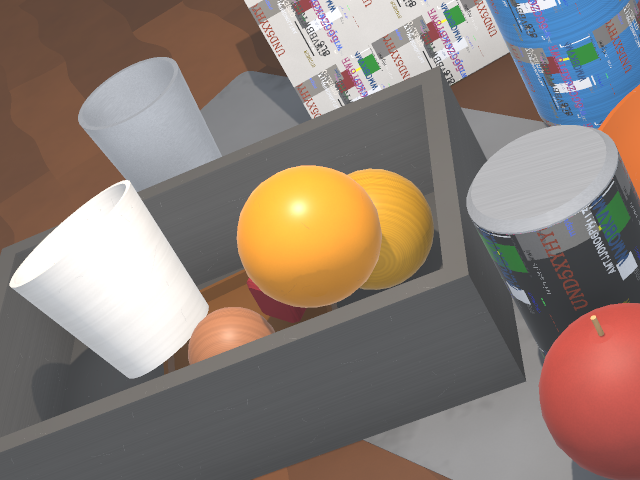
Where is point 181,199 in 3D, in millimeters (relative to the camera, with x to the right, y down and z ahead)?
(-84, -25, 931)

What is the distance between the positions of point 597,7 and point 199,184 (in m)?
0.257

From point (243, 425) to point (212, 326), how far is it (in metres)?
0.060

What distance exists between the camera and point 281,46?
3.205 feet

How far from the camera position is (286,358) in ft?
2.491

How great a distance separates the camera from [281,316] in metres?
0.879

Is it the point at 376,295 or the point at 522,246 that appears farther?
the point at 376,295

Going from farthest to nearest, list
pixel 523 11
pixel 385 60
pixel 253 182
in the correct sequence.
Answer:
1. pixel 385 60
2. pixel 253 182
3. pixel 523 11

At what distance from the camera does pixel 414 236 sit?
840 mm

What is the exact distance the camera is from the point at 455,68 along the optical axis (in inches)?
39.88

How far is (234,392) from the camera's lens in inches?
30.41

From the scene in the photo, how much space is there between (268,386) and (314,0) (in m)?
0.299

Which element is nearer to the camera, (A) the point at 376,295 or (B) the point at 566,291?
(B) the point at 566,291

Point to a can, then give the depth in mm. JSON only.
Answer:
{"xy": [559, 225], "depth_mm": 678}

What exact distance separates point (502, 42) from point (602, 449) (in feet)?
1.385

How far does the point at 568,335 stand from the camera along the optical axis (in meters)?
0.672

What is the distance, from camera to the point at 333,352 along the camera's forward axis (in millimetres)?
757

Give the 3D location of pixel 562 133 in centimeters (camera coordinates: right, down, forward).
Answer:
(11.4, -5.0, 71.9)
